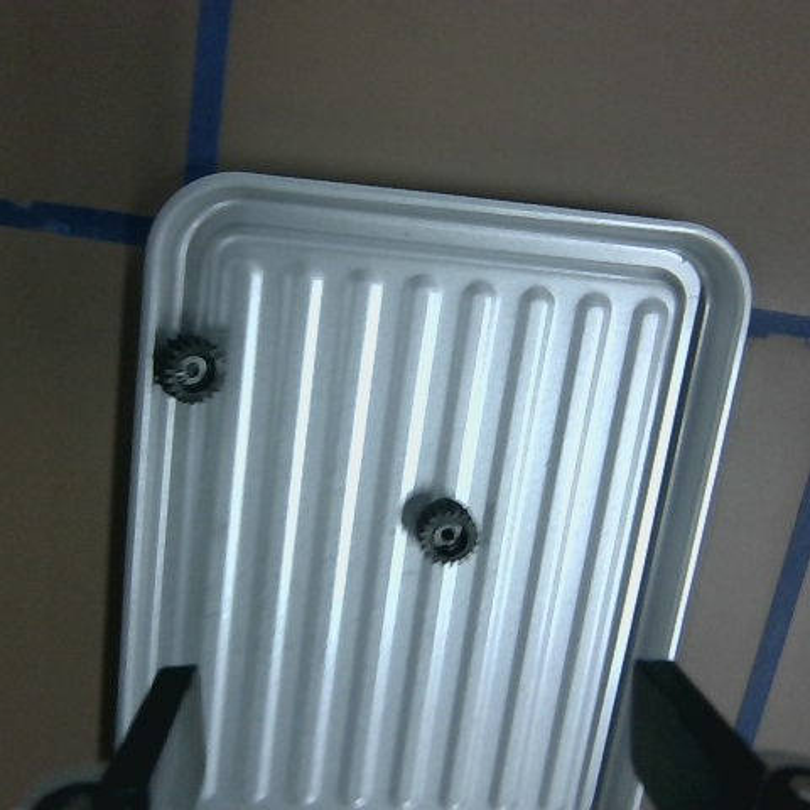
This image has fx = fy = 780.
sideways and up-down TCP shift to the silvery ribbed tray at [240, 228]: left 50 mm, up 104 mm
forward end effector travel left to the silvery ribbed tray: 109 mm
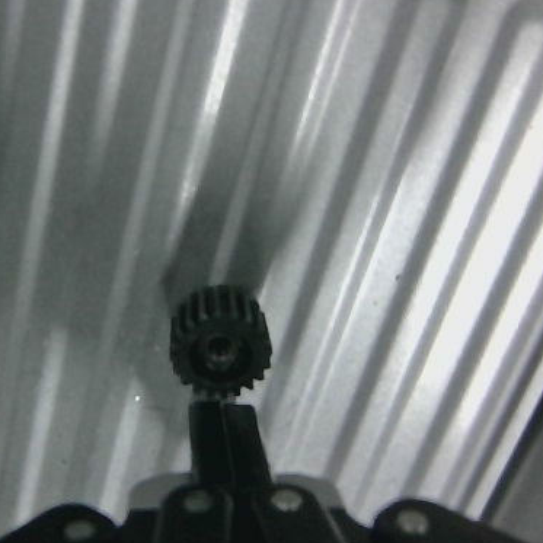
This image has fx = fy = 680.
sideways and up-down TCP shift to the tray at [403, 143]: right 35 mm, up 72 mm
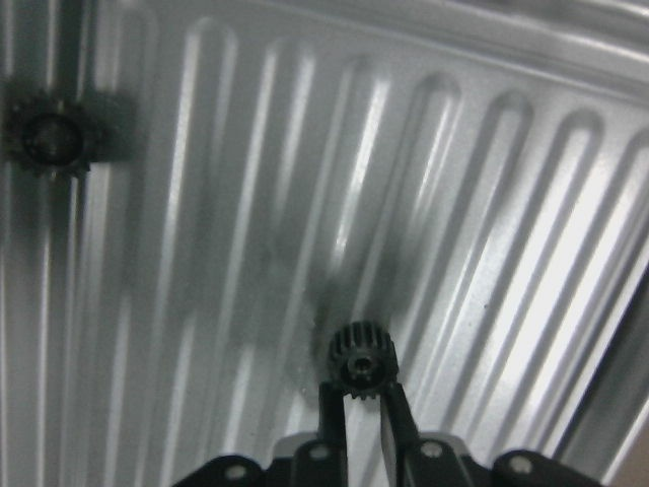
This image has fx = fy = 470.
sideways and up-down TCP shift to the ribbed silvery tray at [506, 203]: right 40 mm, up 71 mm
